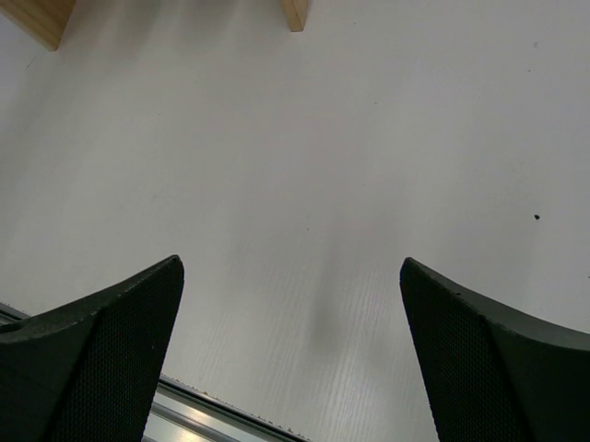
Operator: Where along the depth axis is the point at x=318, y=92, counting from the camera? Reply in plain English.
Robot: Around 37.9 cm.
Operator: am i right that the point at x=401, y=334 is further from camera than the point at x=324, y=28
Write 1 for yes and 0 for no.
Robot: 0
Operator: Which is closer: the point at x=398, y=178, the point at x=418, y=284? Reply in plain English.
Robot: The point at x=418, y=284 is the nearer one.
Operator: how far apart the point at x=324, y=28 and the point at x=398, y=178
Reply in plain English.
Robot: They're about 19.9 cm apart.
